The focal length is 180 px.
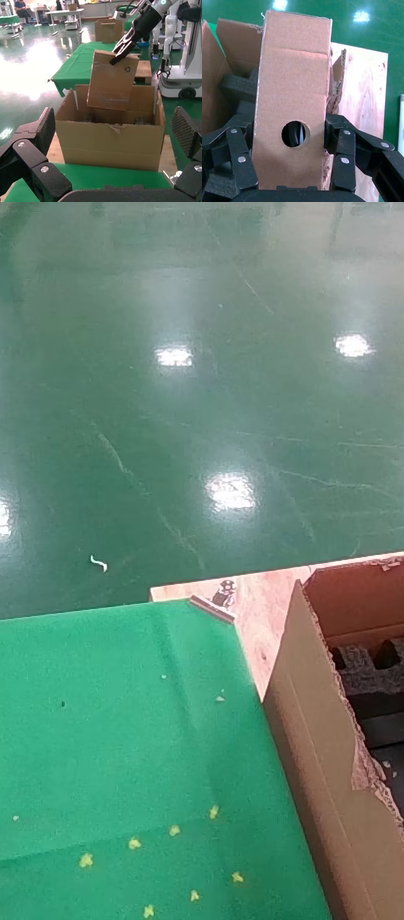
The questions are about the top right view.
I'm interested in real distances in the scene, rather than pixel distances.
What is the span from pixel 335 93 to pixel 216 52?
31.8 centimetres

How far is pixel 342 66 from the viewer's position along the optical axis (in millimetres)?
355

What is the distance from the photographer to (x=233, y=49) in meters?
0.47

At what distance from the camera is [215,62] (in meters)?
0.45

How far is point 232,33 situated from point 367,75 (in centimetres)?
100.9

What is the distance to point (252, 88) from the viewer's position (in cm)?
49.7

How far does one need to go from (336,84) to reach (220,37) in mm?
299

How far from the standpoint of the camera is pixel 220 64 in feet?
1.57

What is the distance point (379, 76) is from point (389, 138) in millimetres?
410

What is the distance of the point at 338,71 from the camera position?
1.196 feet

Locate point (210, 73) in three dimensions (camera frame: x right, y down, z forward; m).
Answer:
(-0.232, -0.071, 0.437)

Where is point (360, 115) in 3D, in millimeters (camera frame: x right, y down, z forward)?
(340, 86, 1162)

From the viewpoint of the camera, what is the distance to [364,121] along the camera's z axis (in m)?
1.17

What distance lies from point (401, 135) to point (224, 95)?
1.17 metres

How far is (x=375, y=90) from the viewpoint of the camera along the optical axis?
1.24 m

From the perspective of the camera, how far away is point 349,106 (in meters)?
1.16

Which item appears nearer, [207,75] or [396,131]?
[207,75]

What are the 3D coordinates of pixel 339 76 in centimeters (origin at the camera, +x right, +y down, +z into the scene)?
(6.6, -4.6, 35.5)

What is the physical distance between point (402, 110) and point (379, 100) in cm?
22.0

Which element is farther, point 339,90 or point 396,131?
point 396,131
